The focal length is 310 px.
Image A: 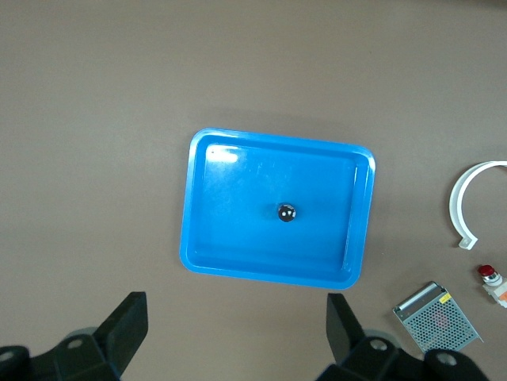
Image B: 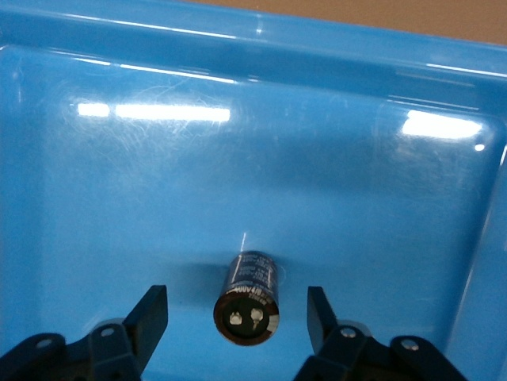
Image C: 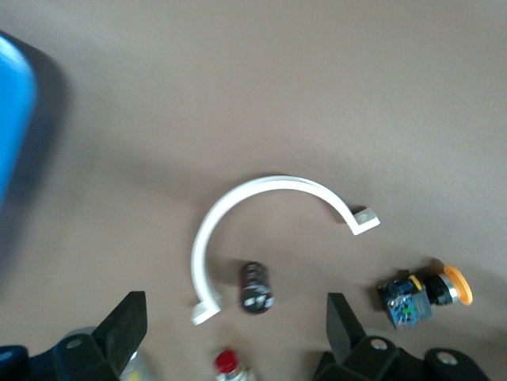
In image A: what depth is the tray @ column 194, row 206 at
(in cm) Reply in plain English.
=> 57 centimetres or so.
